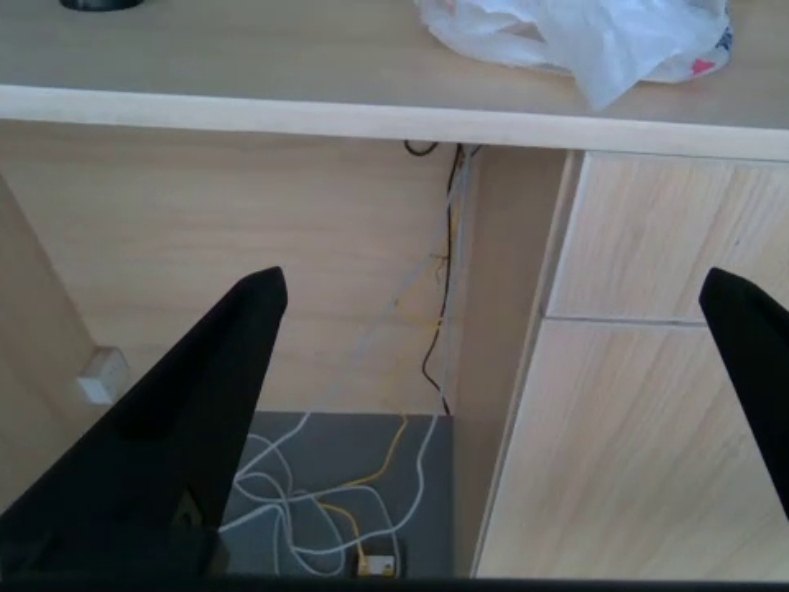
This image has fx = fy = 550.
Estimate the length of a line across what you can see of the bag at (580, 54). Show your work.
True span ≈ 17.2 cm
Opposite edges: (459, 54), (729, 54)
Apparent span = 729 − 459 = 270 px
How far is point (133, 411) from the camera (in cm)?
8.2
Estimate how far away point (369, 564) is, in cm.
103.8
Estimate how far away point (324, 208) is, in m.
0.893
